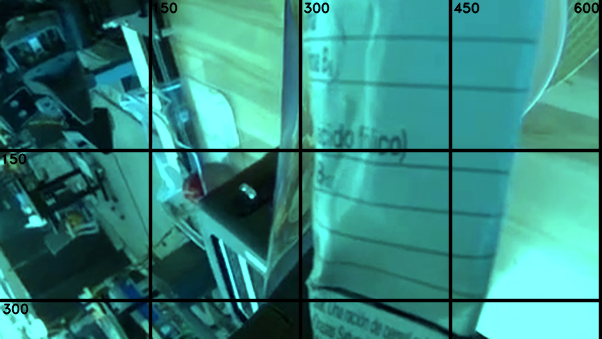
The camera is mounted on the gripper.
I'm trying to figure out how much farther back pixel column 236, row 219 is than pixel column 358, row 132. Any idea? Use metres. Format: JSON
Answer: {"estimate_m": 0.383}
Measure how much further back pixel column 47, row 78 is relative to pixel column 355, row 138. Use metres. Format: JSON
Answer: {"estimate_m": 0.414}
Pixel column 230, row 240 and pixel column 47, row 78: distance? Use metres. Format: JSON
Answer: {"estimate_m": 0.257}
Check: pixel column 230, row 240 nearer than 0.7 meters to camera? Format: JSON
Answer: {"estimate": true}
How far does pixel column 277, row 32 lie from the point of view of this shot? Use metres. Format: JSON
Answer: {"estimate_m": 0.515}
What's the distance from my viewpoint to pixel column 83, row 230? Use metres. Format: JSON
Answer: {"estimate_m": 5.137}
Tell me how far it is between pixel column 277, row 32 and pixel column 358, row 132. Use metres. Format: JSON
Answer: {"estimate_m": 0.477}
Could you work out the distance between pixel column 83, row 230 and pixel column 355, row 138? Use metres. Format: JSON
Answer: {"estimate_m": 5.693}
